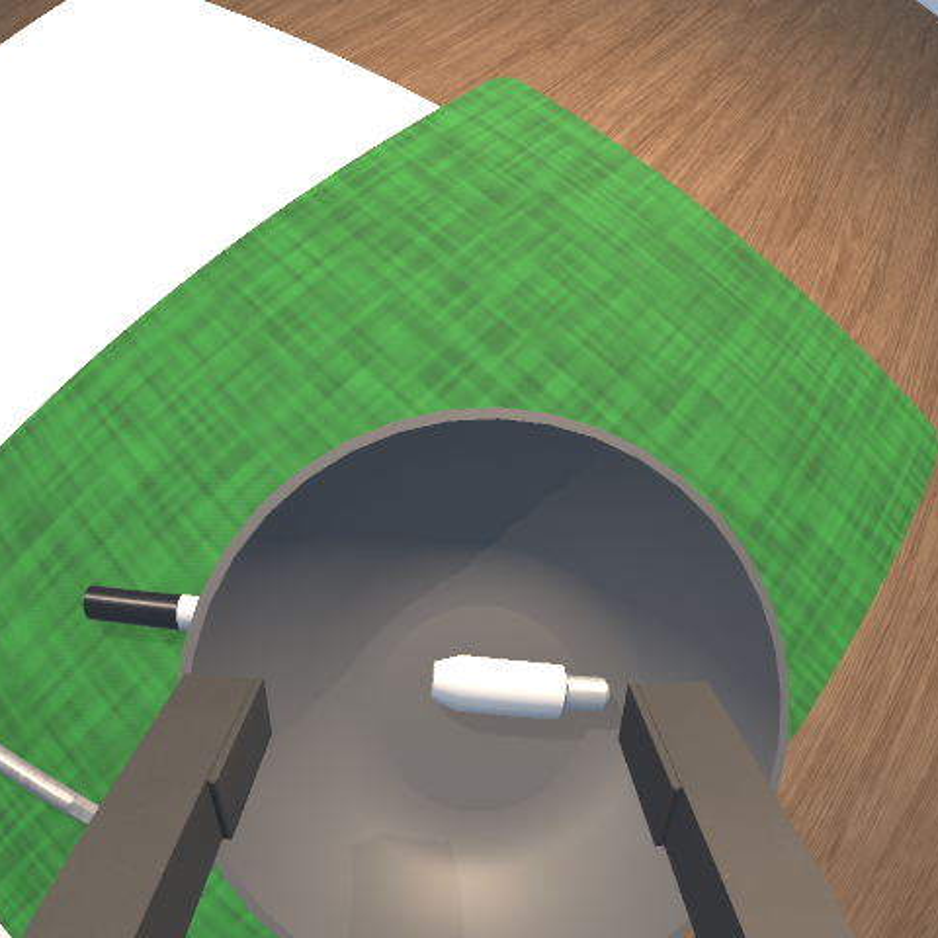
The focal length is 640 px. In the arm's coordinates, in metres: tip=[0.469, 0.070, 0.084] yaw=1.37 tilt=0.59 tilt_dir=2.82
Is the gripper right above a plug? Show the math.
Plug: at (514, 688)
Spot straight below the gripper: (427, 700)
Gap right in the picture: about 0.023 m
Gap up in the picture: about 0.004 m
Picture right, in the arm's axes = (cos(yaw), sin(yaw)) = (cos(1.37), sin(1.37)) = (0.199, 0.980)
Picture up, in the arm's axes = (-sin(yaw), cos(yaw)) = (-0.980, 0.199)
Move = gap right * picture right + gap up * picture up = 0.023 * (0.199, 0.980) + 0.004 * (-0.980, 0.199) = (0.001, 0.023) m
New position = tip + move = (0.469, 0.070) + (0.001, 0.023) = (0.470, 0.093) m
Distance to move = sqrt(0.001^2 + 0.023^2) = 0.023 m
Lined up (within 0.02 m)? 0.023 >= 0.02, so no
